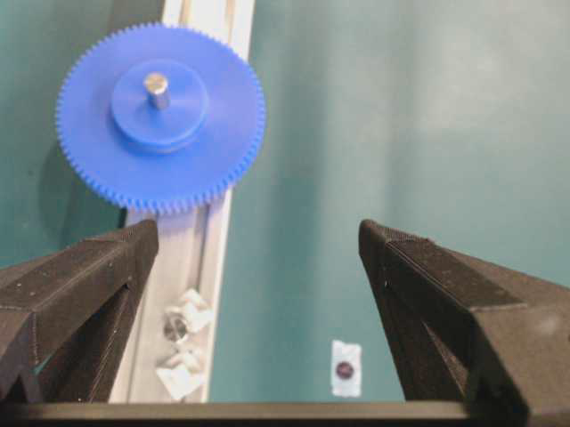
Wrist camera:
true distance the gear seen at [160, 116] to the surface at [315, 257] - 139 mm
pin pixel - [175, 328]
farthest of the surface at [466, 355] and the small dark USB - not in this picture
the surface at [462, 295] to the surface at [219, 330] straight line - 274 mm
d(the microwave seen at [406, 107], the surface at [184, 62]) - can't see any microwave
